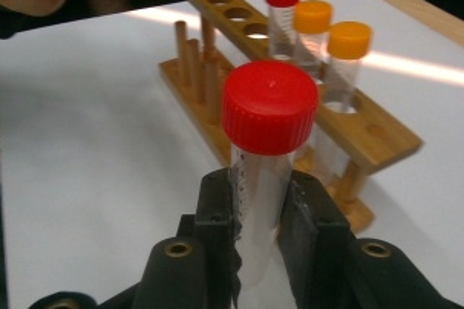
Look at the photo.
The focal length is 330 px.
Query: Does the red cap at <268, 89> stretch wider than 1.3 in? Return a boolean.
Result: False
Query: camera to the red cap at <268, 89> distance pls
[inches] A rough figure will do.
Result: 2 in
